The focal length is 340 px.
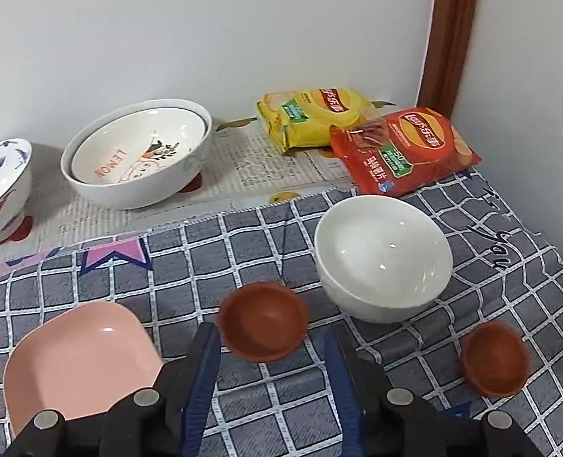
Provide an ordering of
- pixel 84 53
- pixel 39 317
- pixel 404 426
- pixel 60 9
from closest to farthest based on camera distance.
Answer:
pixel 404 426 < pixel 39 317 < pixel 60 9 < pixel 84 53

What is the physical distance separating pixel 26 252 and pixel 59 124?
20.2 centimetres

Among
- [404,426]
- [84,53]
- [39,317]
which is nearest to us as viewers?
[404,426]

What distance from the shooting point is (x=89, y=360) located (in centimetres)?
24.5

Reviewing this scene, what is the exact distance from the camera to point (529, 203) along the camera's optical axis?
480 millimetres

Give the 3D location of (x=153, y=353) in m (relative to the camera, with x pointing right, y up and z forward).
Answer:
(-0.096, -0.093, 0.232)

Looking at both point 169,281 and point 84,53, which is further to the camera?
point 84,53

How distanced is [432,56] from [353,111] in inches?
10.11

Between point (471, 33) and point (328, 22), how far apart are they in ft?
0.883

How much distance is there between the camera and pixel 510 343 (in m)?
0.245

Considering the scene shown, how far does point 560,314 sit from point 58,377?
19.93 inches

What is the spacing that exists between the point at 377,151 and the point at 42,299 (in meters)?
0.402

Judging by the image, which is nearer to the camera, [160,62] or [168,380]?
[168,380]

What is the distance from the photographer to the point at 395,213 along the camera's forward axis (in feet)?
1.043

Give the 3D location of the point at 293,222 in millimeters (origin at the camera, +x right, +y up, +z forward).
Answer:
(13, 6, 368)

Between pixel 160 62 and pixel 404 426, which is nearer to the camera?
pixel 404 426

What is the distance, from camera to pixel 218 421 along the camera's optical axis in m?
0.226

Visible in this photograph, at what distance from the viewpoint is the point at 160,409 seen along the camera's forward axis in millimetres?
71

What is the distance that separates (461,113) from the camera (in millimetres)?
578

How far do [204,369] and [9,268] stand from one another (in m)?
0.365

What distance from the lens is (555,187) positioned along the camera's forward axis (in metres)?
0.419

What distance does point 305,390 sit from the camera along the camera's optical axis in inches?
9.60

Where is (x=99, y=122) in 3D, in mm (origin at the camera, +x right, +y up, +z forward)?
(-257, 154, 424)
